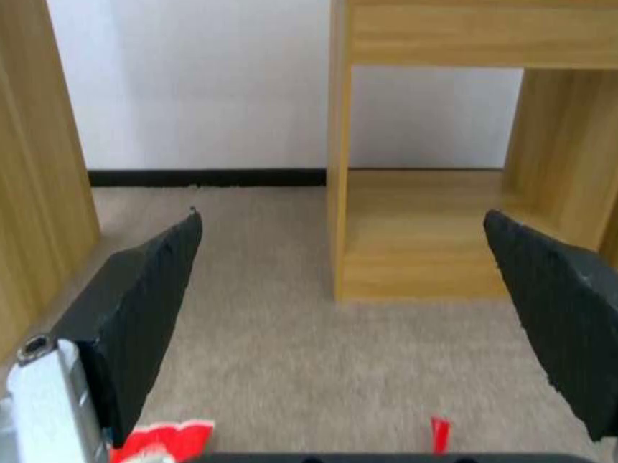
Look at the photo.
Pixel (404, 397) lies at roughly 595 mm from the camera.
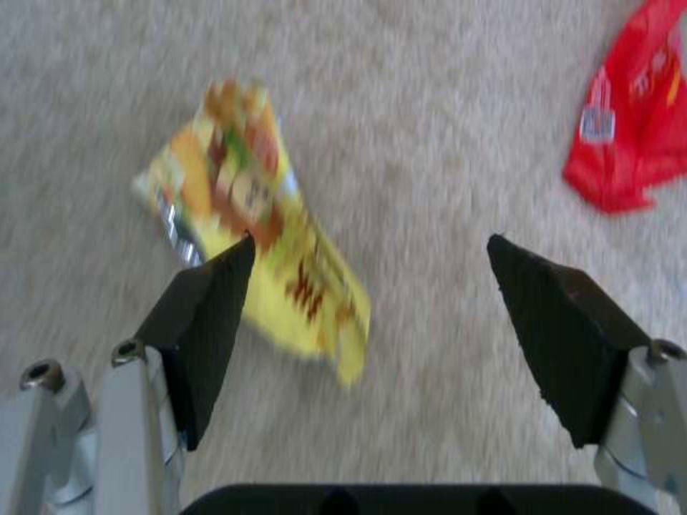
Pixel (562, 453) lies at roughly 182 mm from the camera.
